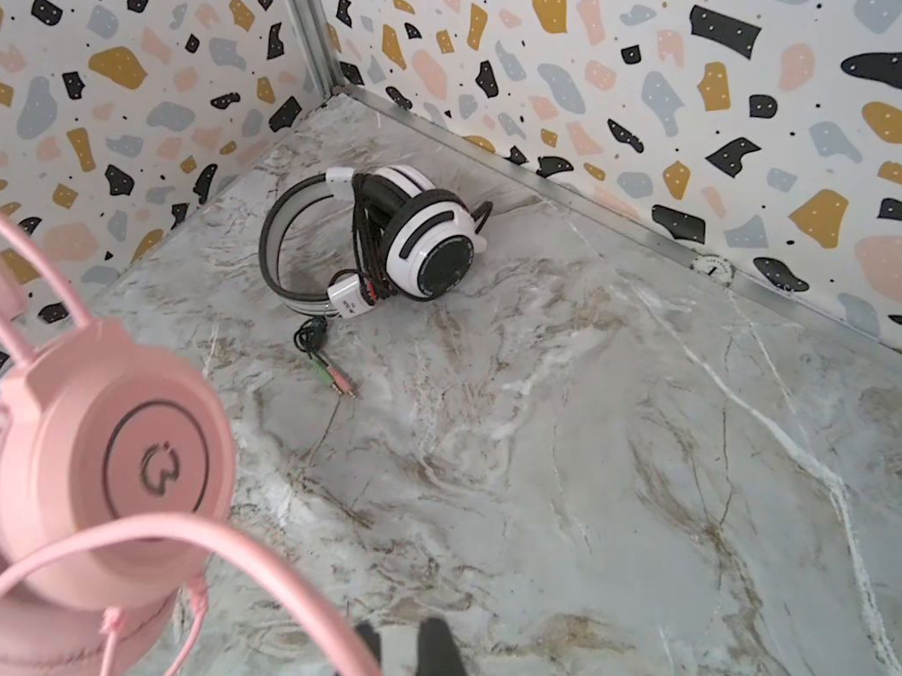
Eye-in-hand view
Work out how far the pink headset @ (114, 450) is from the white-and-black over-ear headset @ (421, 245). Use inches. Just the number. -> 14.0
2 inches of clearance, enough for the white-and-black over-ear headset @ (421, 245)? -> no
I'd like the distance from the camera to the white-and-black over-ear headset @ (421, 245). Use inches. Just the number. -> 21.0
